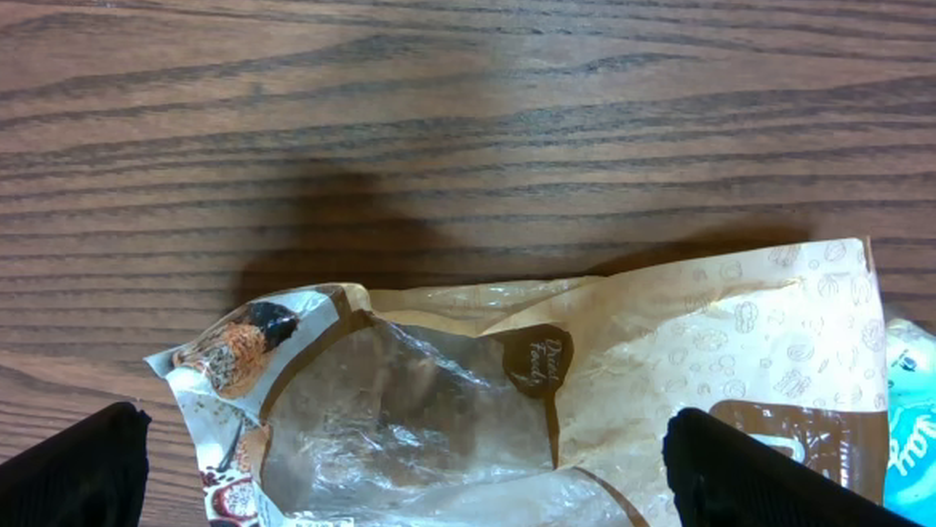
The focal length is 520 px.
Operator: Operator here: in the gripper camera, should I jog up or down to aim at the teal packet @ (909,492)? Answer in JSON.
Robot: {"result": "down"}
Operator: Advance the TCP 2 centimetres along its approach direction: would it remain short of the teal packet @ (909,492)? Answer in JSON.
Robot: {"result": true}
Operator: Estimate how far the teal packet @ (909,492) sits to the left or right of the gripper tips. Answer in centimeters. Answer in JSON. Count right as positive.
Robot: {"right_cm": 14.4}
